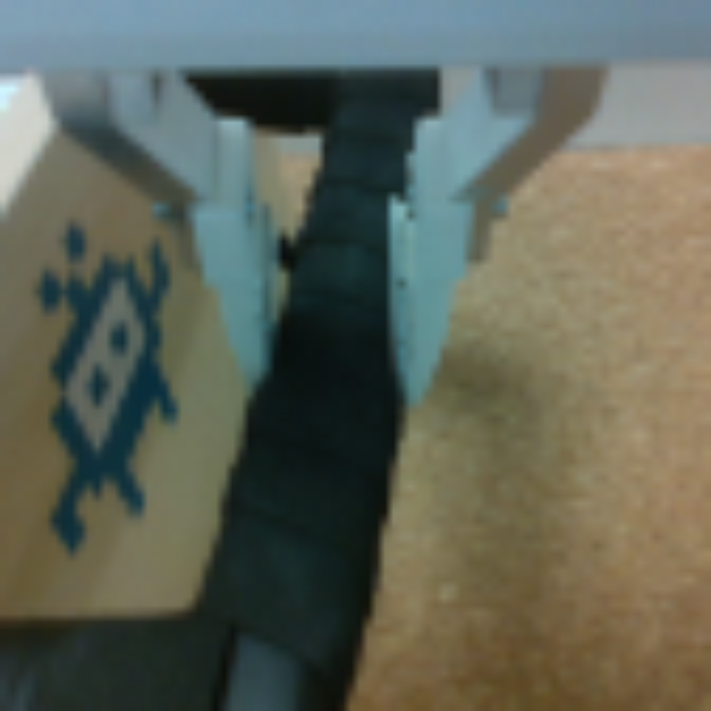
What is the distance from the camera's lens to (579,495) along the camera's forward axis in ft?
1.06

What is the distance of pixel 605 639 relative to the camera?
286 mm

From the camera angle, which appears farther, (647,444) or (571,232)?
(571,232)

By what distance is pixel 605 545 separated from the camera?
308 millimetres

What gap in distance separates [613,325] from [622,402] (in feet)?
0.14

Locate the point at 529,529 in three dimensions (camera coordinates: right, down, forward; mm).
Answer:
(58, 61, 316)

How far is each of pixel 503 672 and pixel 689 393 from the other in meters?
0.14

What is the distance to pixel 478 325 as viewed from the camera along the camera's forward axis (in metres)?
0.39

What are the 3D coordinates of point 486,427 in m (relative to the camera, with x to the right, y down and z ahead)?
(0.048, 0.028, 0.348)

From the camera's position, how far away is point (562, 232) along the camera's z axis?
1.374ft

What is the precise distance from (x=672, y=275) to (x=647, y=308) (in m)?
0.03

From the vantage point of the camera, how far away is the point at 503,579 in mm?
304

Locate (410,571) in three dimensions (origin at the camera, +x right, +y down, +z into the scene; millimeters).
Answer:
(16, 75, 310)

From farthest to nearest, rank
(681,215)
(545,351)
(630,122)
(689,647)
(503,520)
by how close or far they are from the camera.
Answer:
(630,122) > (681,215) > (545,351) > (503,520) > (689,647)

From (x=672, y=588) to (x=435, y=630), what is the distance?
0.08m

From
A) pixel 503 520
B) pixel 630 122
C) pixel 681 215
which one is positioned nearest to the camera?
pixel 503 520

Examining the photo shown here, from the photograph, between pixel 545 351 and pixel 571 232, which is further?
pixel 571 232

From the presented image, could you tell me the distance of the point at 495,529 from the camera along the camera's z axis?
31.8 cm

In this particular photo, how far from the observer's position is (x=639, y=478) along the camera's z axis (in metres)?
0.32

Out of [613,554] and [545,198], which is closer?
[613,554]

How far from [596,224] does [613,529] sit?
0.17m

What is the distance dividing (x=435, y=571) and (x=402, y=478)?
0.134ft

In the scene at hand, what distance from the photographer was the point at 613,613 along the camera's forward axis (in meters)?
0.29
